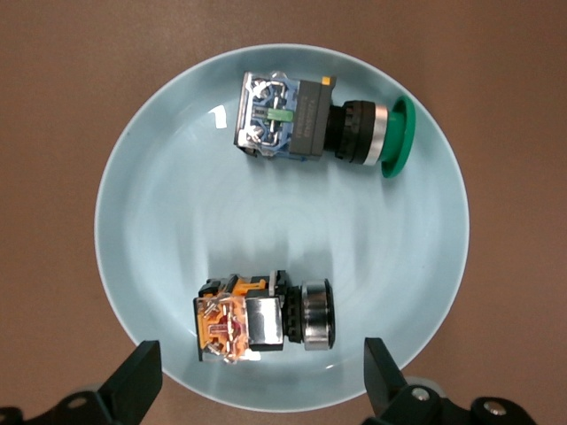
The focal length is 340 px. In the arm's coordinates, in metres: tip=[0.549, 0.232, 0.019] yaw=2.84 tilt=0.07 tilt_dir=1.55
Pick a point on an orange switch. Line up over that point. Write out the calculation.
Orange switch: pixel (257, 319)
Spot straight below the gripper: (264, 346)
Gap right in the image ≈ -0.003 m
Gap up in the image ≈ 0.017 m
Image right, in the arm's axes = (cos(yaw), sin(yaw)) = (cos(2.84), sin(2.84)) = (-0.955, 0.297)
Image up, in the arm's axes = (-sin(yaw), cos(yaw)) = (-0.297, -0.955)
Move = gap right × image right + gap up × image up = -0.003 × (-0.955, 0.297) + 0.017 × (-0.297, -0.955) = (-0.002, -0.017) m
Goal = tip + move = (0.549, 0.232) + (-0.002, -0.017) = (0.547, 0.215) m
Distance to move = √((-0.002)² + (-0.017)²) = 0.017 m
Lined up to begin with (within 0.02 m)? 0.017 < 0.02, so yes
